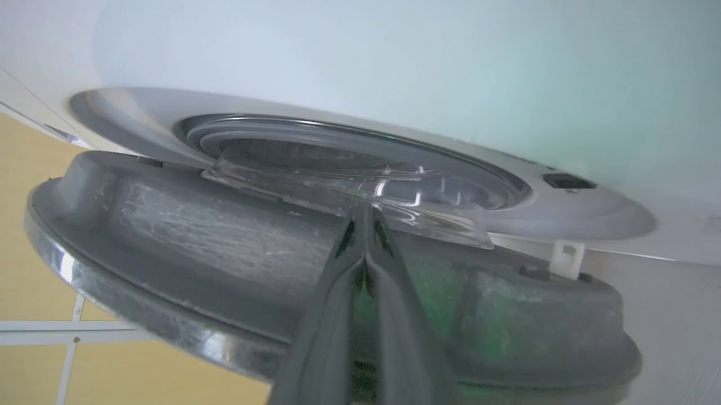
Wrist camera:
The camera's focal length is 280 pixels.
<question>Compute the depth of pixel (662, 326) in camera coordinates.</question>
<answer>Approx. 0.407m</answer>
